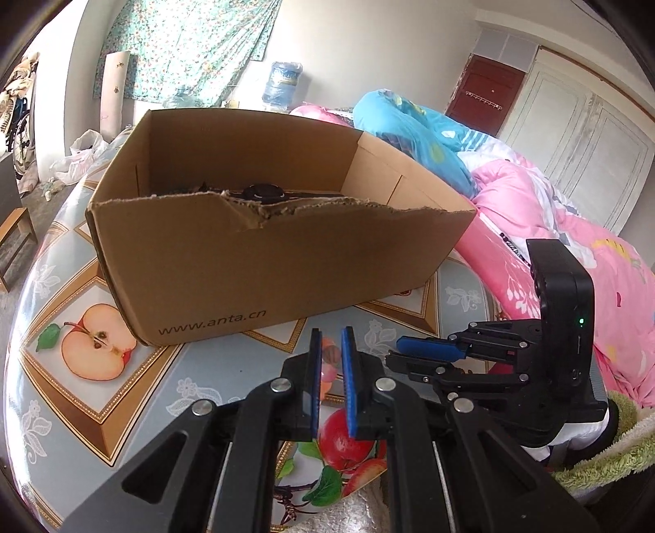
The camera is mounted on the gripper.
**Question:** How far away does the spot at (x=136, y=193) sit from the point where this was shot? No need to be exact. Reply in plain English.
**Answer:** In this image, the depth of the spot at (x=136, y=193) is roughly 0.15 m.

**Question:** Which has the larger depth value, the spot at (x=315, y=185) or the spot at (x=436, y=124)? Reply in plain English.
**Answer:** Between the spot at (x=315, y=185) and the spot at (x=436, y=124), the more distant from the lens is the spot at (x=436, y=124).

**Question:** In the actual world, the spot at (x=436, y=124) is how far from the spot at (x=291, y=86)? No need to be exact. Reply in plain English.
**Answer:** Measured point to point, the spot at (x=436, y=124) and the spot at (x=291, y=86) are 1.39 m apart.

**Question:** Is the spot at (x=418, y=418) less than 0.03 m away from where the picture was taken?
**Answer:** nope

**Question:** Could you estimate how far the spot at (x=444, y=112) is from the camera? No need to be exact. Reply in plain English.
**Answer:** The spot at (x=444, y=112) is at a depth of 2.42 m.

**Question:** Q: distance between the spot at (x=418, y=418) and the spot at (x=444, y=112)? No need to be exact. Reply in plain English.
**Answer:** A string stretched from the spot at (x=418, y=418) to the spot at (x=444, y=112) would measure 3.47 m.

